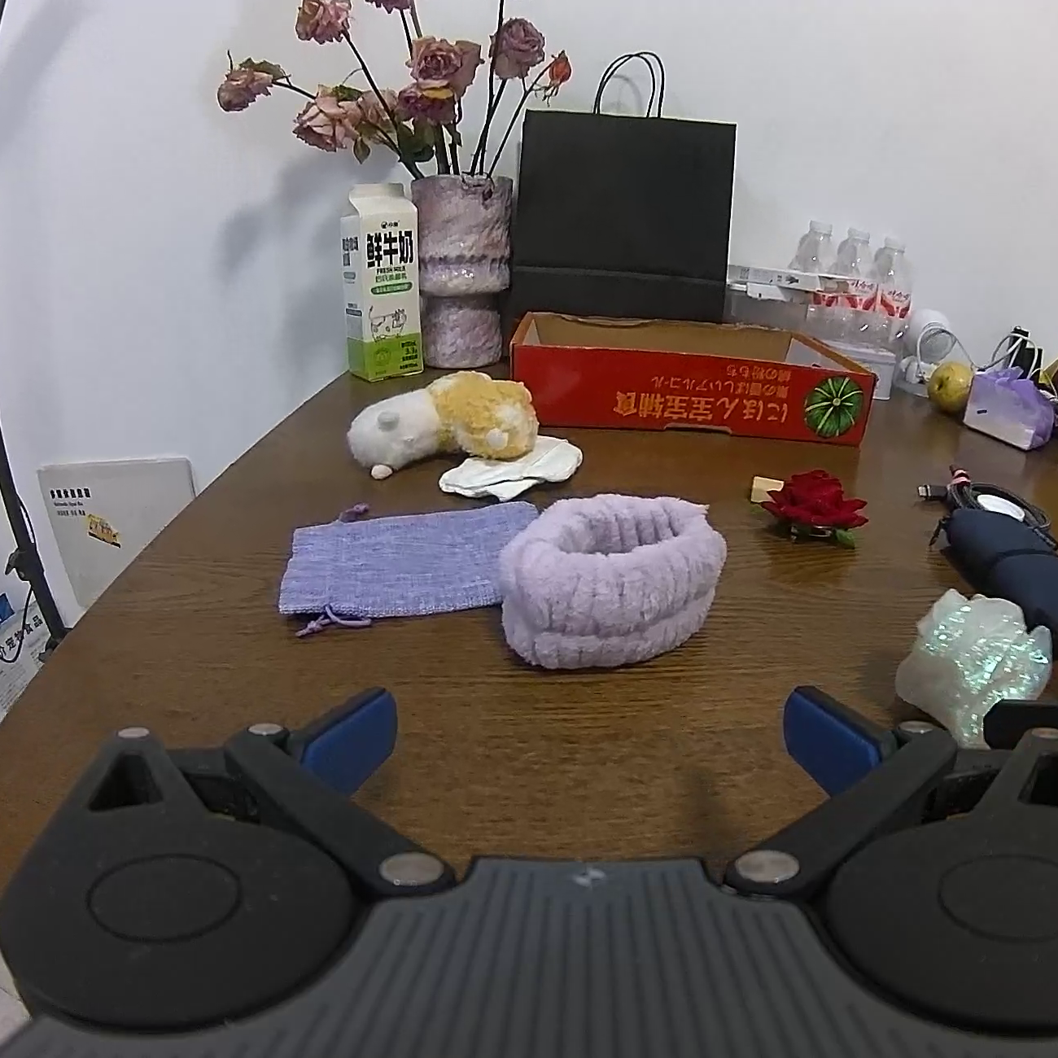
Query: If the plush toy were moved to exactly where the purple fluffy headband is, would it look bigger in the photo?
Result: yes
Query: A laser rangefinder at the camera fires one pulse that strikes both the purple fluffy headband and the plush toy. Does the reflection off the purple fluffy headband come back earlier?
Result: yes
